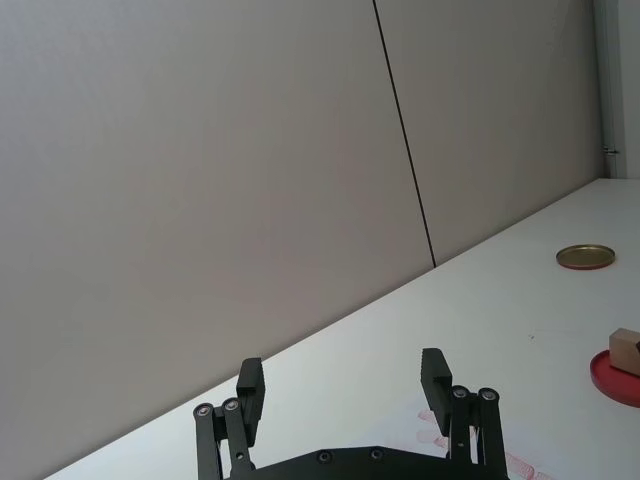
In the depth comparison of the surface at (217, 271) and the surface at (501, 128), the closer one is the surface at (217, 271).
Of the surface at (490, 406) and the surface at (547, 61), the one sitting further away is the surface at (547, 61).
Measured in 3D, the distance from the surface at (266, 308) to the surface at (501, 128) is 18.4 inches.
Out of the surface at (266, 308) and the surface at (153, 138), the one further from the camera is the surface at (266, 308).
From the viewpoint of this photo, the surface at (11, 101) is 13.9 inches away.
distance from the surface at (153, 138) to the surface at (11, 101) is roughly 4.8 inches
